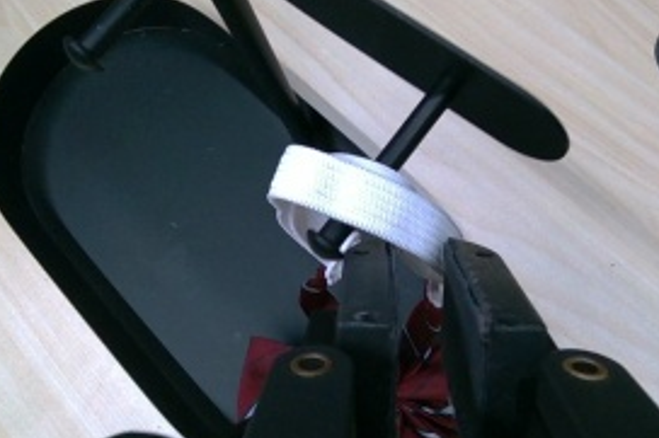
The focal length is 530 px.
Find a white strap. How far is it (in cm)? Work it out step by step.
Location: (337, 187)
Edges: (271, 187), (440, 259)
Size in pixels = √((440 - 271)² + (259 - 187)²) = 184 px
Real size ≈ 3.4 cm
Depth = focal length × real size / size in pixels = 530 × 3.4 / 184 = 9.8 cm
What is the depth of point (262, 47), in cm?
20.7
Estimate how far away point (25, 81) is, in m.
0.313
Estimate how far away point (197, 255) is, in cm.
29.2
